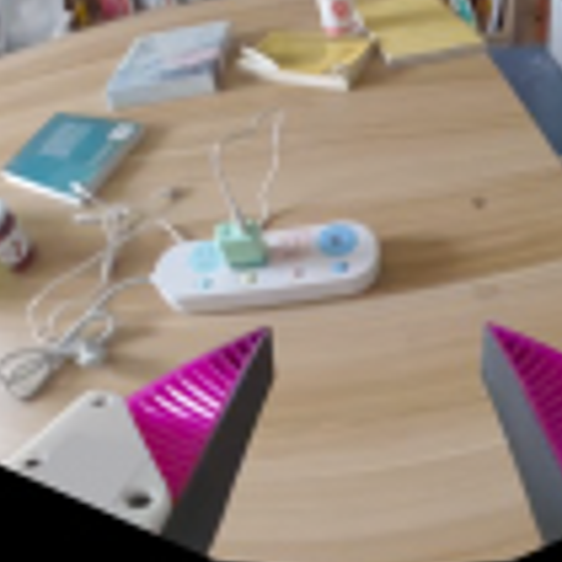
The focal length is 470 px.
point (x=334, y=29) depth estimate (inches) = 28.6
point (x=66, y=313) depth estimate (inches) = 20.3
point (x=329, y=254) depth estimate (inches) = 18.0
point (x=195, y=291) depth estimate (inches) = 18.2
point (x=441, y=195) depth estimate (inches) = 20.1
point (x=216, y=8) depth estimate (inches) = 38.3
